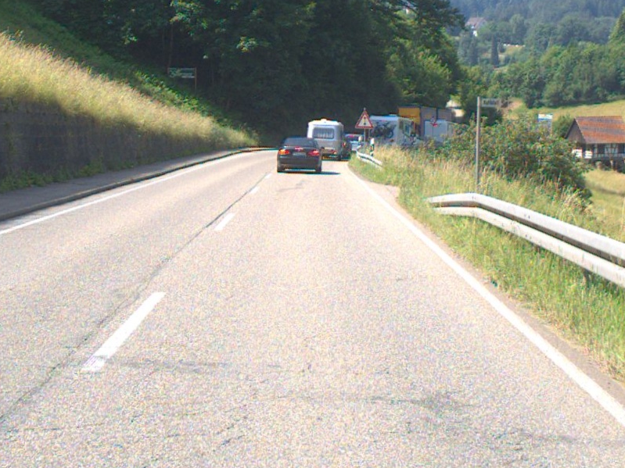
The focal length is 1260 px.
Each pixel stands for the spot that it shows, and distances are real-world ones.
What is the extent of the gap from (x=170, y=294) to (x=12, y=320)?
2.21 m

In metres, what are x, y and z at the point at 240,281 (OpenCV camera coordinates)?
(-0.77, 0.48, 13.42)

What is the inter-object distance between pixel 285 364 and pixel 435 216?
1297 centimetres

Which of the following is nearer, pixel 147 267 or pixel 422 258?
pixel 147 267

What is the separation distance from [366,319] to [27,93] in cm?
2229

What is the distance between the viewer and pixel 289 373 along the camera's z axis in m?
8.27

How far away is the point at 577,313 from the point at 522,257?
2.34m

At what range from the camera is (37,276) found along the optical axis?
13.6 m

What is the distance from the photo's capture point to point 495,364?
28.9ft

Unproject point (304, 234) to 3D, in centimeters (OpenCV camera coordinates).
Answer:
(-12, 1, 1951)

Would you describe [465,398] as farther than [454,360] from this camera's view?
No

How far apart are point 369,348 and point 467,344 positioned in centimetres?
78

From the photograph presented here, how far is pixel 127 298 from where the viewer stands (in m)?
11.8

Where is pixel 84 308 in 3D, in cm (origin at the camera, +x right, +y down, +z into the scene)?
(-203, 63, 1122)

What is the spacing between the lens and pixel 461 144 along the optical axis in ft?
167

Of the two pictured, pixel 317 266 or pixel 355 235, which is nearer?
pixel 317 266

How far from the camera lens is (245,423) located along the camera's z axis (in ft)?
22.8

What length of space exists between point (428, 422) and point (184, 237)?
12.0 m

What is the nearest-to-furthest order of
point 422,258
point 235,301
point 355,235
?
point 235,301 → point 422,258 → point 355,235

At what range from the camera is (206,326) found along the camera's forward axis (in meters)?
10.3

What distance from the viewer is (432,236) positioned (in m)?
19.3

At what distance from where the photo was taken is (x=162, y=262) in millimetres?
15188

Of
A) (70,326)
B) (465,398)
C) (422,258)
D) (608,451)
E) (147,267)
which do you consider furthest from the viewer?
(422,258)
